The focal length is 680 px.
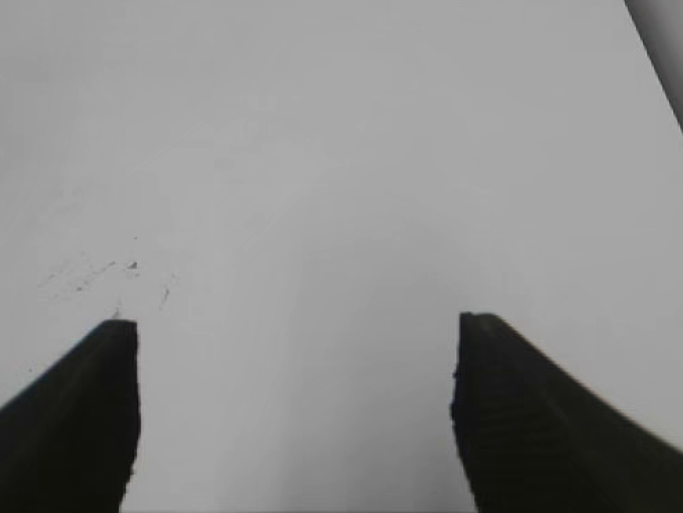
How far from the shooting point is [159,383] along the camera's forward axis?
36.2 cm

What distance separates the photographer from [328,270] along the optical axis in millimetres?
405

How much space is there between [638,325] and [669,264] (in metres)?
0.05

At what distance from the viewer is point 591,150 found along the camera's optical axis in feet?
1.52

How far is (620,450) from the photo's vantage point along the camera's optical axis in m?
0.08

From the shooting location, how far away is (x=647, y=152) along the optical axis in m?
0.46

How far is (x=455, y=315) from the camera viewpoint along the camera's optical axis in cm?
39.1

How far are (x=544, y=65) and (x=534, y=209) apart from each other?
5.46 inches

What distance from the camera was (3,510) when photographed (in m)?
0.07

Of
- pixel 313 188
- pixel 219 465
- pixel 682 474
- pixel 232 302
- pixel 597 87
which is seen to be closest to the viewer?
pixel 682 474

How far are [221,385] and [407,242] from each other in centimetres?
14.0

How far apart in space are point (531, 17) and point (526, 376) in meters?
0.51

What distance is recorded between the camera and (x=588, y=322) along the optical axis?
0.39 meters

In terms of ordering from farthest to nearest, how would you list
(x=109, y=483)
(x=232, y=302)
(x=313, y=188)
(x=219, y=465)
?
1. (x=313, y=188)
2. (x=232, y=302)
3. (x=219, y=465)
4. (x=109, y=483)

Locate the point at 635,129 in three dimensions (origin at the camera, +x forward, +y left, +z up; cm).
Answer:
(47.6, -20.1, 8.8)

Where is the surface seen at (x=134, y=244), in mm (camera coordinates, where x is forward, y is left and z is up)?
(411, 127, 8)

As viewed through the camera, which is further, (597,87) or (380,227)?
(597,87)

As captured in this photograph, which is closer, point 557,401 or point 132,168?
point 557,401

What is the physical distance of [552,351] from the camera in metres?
0.38

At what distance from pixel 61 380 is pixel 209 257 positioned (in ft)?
1.04

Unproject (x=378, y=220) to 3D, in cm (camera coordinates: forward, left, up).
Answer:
(42.6, -2.3, 2.3)

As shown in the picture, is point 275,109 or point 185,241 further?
point 275,109

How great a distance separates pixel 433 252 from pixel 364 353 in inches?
3.16
